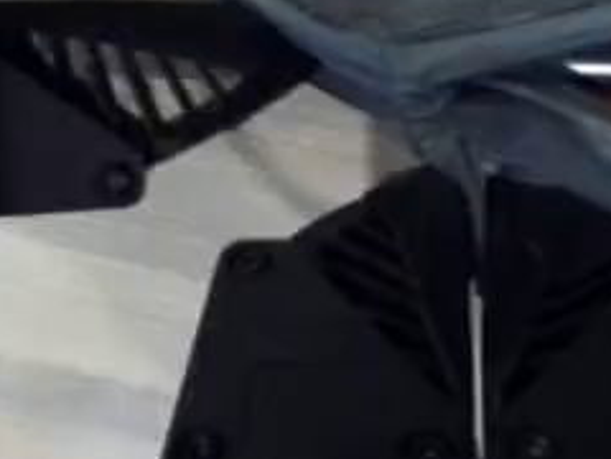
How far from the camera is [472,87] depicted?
7.92 inches

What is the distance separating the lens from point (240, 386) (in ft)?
0.484

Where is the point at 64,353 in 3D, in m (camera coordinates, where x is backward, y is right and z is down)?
(-0.343, -0.080, 0.041)

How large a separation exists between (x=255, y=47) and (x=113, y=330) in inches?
6.29

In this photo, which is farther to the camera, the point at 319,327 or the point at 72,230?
the point at 72,230

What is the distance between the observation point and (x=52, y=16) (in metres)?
0.192

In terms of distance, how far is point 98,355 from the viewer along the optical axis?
341 mm

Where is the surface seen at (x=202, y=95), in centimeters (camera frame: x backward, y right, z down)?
(-20.8, -2.2, -2.9)

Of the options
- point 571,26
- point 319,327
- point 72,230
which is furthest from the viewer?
point 72,230

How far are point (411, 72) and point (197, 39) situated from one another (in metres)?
0.046

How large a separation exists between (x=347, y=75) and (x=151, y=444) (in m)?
0.194

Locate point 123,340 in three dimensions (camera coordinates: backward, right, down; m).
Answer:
(-0.337, -0.060, 0.037)

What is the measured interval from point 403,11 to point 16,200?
85 millimetres

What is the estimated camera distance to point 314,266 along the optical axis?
0.554ft

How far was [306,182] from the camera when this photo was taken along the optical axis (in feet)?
0.989

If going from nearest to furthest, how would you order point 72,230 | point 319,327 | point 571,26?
point 319,327
point 571,26
point 72,230

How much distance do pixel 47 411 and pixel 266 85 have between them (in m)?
0.192

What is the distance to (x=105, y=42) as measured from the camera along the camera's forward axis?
7.64 inches

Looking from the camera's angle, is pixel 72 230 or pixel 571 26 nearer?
pixel 571 26

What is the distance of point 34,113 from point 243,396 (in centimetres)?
7.5

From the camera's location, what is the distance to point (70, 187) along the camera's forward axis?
7.55 inches

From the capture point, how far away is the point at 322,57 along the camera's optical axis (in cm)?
20.3
